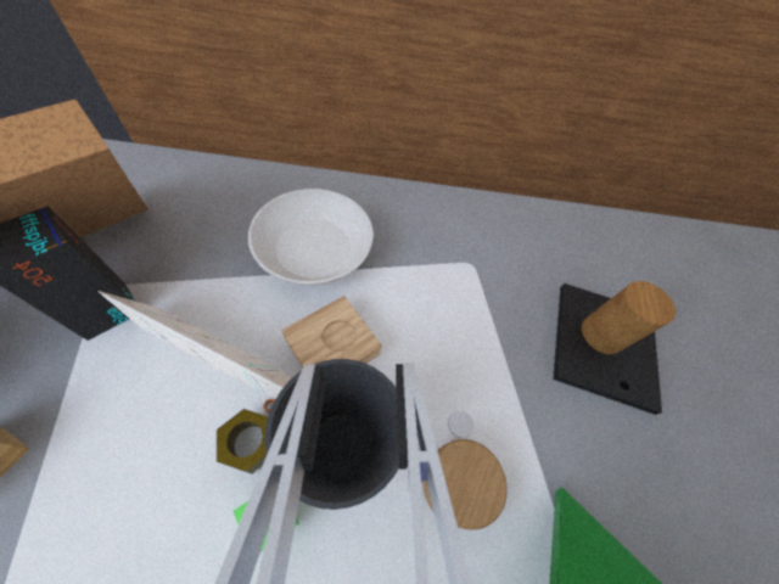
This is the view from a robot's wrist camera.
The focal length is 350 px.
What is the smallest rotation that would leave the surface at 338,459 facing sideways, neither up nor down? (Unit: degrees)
90°
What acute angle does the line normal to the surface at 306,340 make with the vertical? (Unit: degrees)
0°
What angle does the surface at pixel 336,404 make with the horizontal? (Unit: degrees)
82°
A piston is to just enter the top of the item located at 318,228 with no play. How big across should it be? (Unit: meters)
0.115 m
